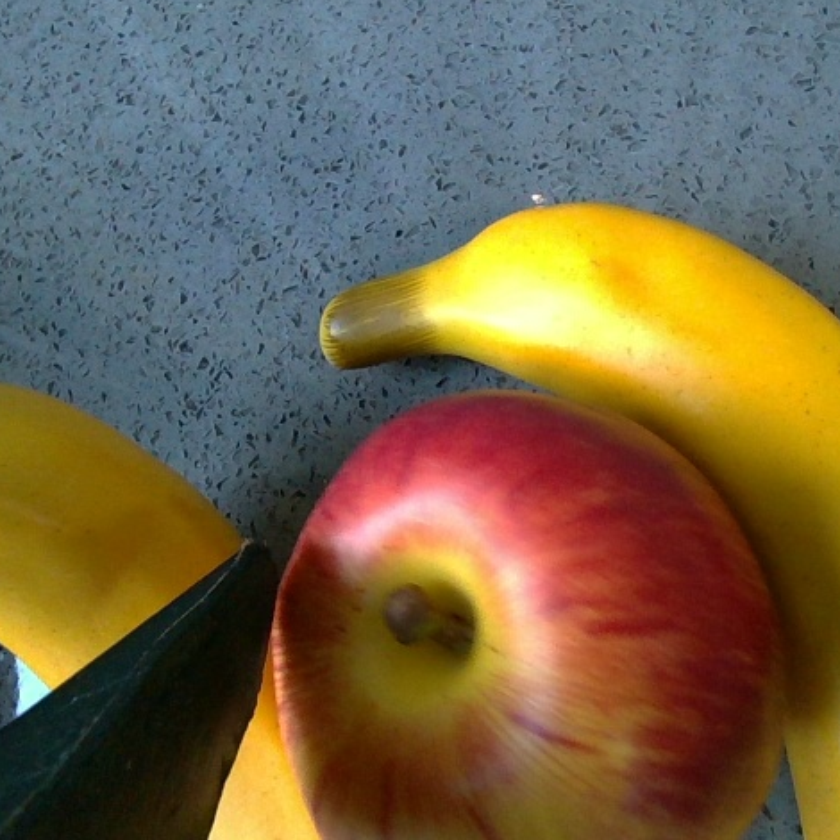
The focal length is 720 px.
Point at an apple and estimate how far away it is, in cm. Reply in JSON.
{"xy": [528, 630], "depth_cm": 8.0}
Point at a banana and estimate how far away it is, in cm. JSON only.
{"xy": [621, 308], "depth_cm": 12.6}
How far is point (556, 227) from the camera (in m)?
0.135
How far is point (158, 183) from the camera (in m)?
0.191
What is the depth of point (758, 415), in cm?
11.6
